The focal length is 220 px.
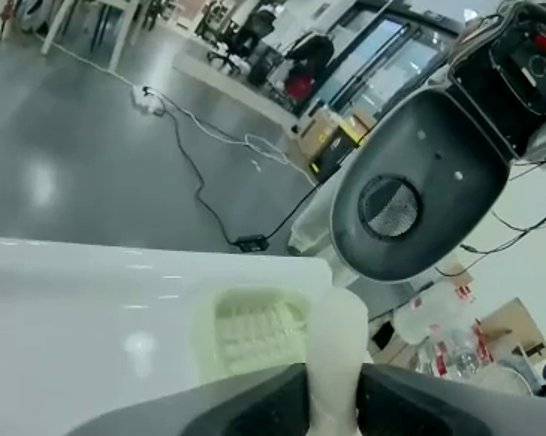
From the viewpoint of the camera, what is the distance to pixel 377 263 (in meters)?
0.465

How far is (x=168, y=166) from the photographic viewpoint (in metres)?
1.006

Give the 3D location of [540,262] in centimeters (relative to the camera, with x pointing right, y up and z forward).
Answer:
(202.2, -26.0, 95.1)

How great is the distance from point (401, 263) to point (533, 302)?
1.837 m

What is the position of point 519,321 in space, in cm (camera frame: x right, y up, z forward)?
(188.2, -76.5, 96.4)

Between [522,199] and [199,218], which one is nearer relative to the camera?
[199,218]

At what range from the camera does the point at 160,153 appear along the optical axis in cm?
104.1

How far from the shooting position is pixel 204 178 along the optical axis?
1.089 m

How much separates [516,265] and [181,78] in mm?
3266

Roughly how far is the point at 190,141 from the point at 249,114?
118.9cm

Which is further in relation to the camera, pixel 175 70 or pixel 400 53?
pixel 400 53

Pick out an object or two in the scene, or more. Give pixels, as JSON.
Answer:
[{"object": "white table", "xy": [21, 336]}, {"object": "pale green ribbed soap dish", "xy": [252, 330]}]

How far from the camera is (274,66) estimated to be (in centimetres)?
384.9

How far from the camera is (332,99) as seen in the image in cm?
322.0

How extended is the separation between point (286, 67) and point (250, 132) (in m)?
2.498

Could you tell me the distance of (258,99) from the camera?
304.9cm

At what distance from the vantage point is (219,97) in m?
2.122
